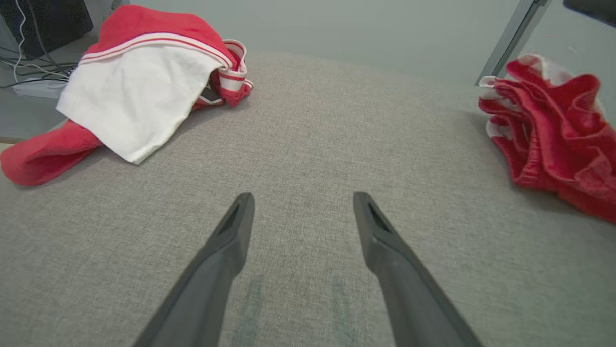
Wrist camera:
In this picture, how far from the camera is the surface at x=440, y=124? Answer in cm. 27 centimetres
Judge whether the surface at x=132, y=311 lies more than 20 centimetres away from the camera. no
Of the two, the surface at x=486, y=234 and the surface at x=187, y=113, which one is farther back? the surface at x=187, y=113
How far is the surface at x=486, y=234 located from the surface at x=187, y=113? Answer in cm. 26 centimetres
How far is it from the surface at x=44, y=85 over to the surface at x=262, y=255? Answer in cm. 133 centimetres
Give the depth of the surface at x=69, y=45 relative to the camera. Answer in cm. 118 centimetres
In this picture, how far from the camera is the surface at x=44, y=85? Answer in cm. 93 centimetres
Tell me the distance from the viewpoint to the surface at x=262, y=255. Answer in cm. 15 centimetres
